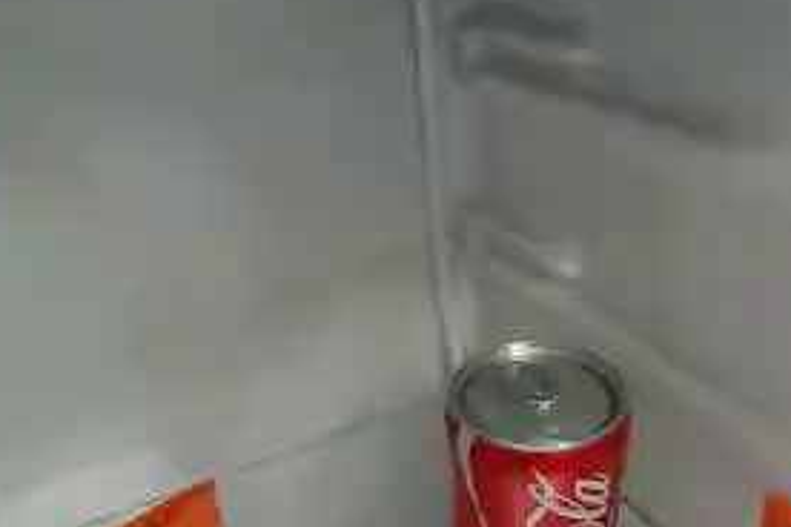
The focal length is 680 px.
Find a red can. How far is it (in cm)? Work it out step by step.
Location: (537, 511)
Edge pixels: (454, 504), (620, 504)
Apparent size = 620 − 454 = 166 px
Actual size ≈ 5.1 cm
Depth = focal length × actual size / apparent size = 680 × 5.1 / 166 = 20.9 cm
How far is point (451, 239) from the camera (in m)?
0.351
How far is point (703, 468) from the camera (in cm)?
25.7
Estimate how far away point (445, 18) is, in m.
0.305
